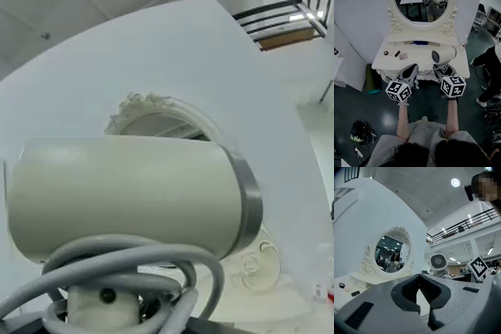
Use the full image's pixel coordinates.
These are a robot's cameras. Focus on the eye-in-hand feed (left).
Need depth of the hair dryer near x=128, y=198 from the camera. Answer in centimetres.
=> That's 8.1 centimeters.
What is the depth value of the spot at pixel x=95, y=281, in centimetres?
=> Its depth is about 6.4 centimeters.
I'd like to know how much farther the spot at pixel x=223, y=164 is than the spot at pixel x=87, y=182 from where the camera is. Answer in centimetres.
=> About 2.8 centimeters.
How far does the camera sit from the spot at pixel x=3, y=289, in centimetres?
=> It's about 72.0 centimeters away.
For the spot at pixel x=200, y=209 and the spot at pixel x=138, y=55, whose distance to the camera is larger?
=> The more distant is the spot at pixel x=138, y=55.
